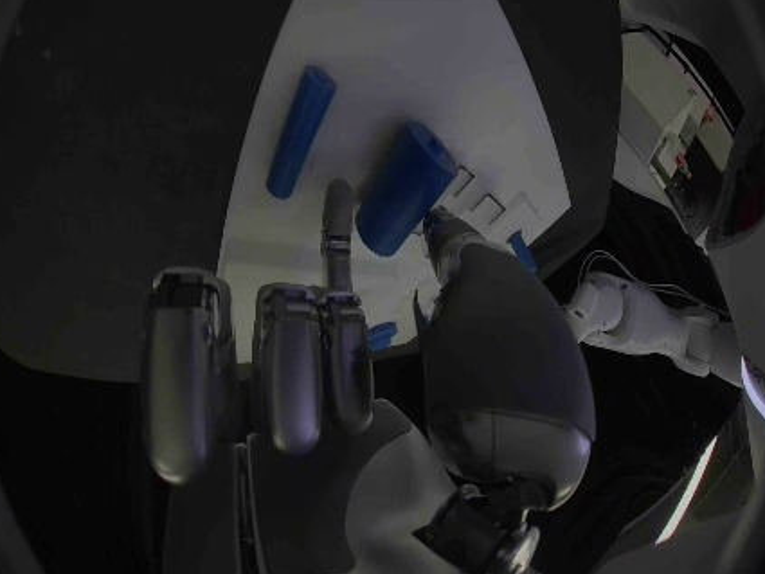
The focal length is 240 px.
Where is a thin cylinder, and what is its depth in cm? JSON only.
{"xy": [303, 130], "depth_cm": 9.1}
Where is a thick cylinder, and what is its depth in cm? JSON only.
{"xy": [404, 188], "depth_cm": 11.7}
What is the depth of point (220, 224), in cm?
12.9
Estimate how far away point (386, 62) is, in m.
0.093
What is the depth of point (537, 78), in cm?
11.3
